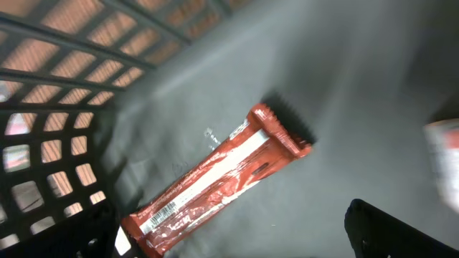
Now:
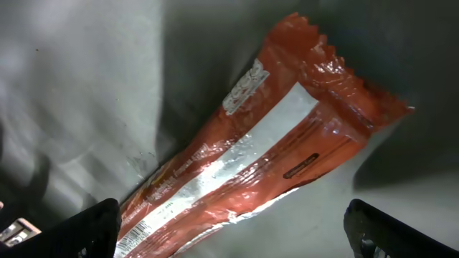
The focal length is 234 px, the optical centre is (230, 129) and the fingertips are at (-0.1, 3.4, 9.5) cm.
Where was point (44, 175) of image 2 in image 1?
[120, 169]
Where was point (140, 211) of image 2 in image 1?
[174, 192]
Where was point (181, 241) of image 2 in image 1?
[191, 219]
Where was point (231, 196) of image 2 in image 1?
[225, 184]
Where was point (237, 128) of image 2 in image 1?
[233, 146]
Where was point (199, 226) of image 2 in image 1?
[204, 206]
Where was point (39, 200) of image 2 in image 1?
[112, 184]
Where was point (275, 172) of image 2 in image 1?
[248, 170]
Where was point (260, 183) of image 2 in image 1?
[240, 176]
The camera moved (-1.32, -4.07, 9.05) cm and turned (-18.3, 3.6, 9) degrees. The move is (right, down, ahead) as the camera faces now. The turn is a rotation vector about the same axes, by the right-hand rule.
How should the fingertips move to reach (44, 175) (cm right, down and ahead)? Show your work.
Same point in image 1: (120, 169)
Lens distortion: small
Corrected for the turn = (120, 169) rotated by (18.3, -3.6, -9) degrees = (105, 112)
Shift in y = 112 - 175 = -63 px
Pixels from centre = 112 - 129 = -17 px
Depth = (focal length * move down - pixels from centre * move ahead) / shift = (234 * (-4.07) - (-17) * 9.05) / (-63) = (-952.38 - (-153.85)) / (-63) = -798.53 / (-63) = 12.7 cm
Right of the camera ≈ -10.3 cm
Down from the camera ≈ 2.5 cm
Offset = (right, down, depth) - fingertips = (-10.3, 2.5, 12.7) - (-0.1, 3.4, 9.5) = (-10.2, -0.9, 3.2) cm
Is that point where the fingertips would close? no
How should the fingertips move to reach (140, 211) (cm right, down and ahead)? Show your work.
Same point in image 1: (174, 192)
Lens distortion: small
Corrected for the turn = (174, 192) rotated by (18.3, -3.6, -9) degrees = (165, 125)
Shift in y = 125 - 211 = -86 px
Pixels from centre = 125 - 129 = -4 px
Depth = (focal length * move down - pixels from centre * move ahead) / shift = (234 * (-4.07) - (-4) * 9.05) / (-86) = (-952.38 - (-36.2)) / (-86) = -916.18 / (-86) = 10.7 cm
Right of the camera = (x - centre x) * depth / focal length = (140 - 230) * 10.7 / 234 = -4.1 cm
Down from the camera = (y - centre y) * depth / focal length = (211 - 129) * 10.7 / 234 = 3.7 cm
Offset = (right, down, depth) - fingertips = (-4.1, 3.7, 10.7) - (-0.1, 3.4, 9.5) = (-4.0, 0.3, 1.2) cm
Is that point where the fingertips would close? maybe
